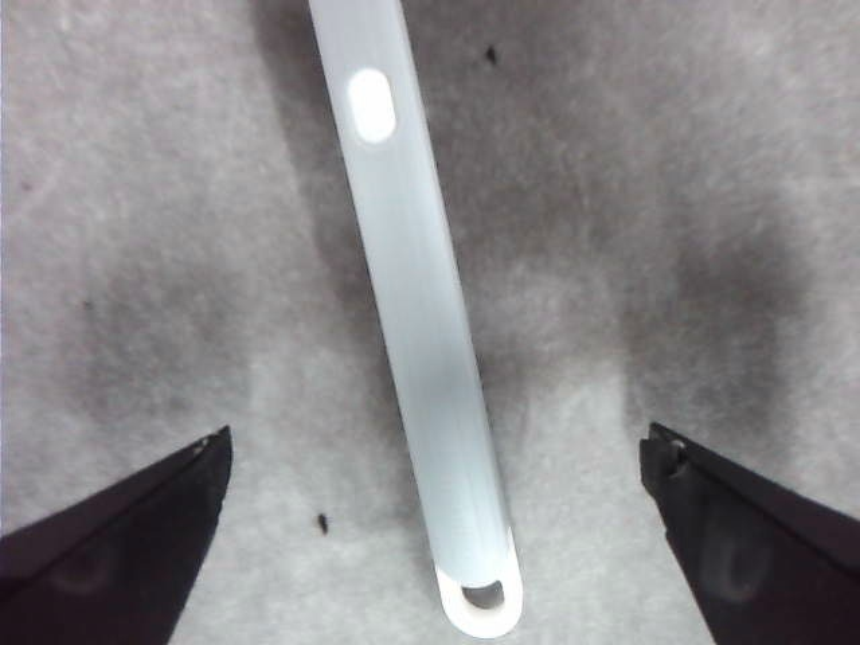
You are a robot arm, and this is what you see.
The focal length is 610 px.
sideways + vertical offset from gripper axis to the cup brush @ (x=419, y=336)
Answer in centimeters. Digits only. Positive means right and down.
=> -0.4, -2.2
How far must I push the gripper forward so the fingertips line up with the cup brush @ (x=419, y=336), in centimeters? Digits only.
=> 0.8
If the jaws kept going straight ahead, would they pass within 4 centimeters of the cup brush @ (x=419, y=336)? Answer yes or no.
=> Yes.
